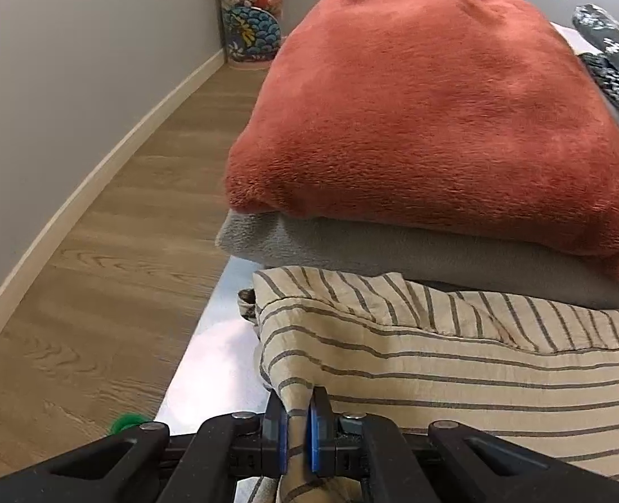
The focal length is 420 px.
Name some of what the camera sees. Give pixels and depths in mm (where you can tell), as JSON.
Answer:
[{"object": "rust fleece", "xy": [439, 118], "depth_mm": 193}, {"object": "striped shirt", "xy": [496, 371]}]

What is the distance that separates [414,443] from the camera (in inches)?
3.46

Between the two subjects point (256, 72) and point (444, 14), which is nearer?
point (444, 14)

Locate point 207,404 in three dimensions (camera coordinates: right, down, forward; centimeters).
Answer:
(-5.5, 8.1, 20.9)

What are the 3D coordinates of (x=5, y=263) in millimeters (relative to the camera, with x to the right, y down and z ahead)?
(-747, 6, 842)

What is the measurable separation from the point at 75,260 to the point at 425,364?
3.412 feet

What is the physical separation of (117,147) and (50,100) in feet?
1.080

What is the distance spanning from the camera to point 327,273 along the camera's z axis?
19.9cm

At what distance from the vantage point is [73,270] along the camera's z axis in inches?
37.43

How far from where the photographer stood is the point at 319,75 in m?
0.212

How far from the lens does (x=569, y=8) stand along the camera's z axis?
1238 mm

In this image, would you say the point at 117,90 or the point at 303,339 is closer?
the point at 303,339

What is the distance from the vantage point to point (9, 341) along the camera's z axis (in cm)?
80.8

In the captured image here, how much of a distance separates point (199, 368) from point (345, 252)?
0.104 m

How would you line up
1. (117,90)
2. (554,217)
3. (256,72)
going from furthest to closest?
(256,72), (117,90), (554,217)

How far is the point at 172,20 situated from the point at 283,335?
148.5 cm

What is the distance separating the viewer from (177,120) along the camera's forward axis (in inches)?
55.67

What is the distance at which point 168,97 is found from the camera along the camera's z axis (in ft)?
4.585
